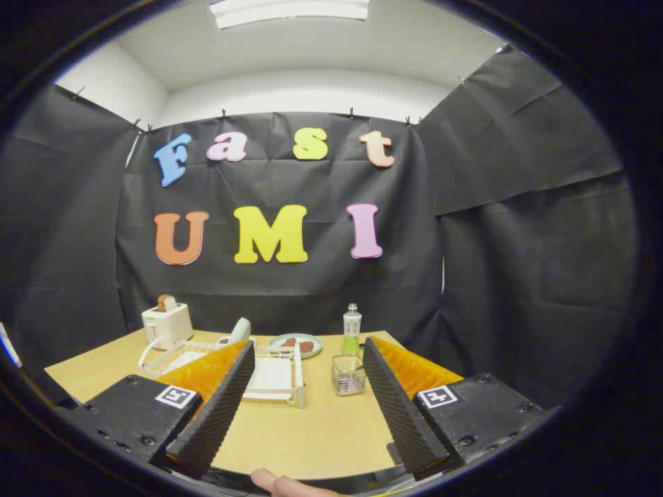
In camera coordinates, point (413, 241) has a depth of 108.5 centimeters.
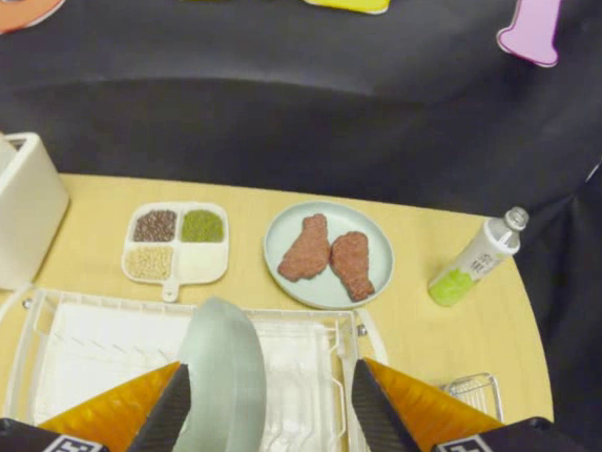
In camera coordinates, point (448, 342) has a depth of 44.8 centimeters.
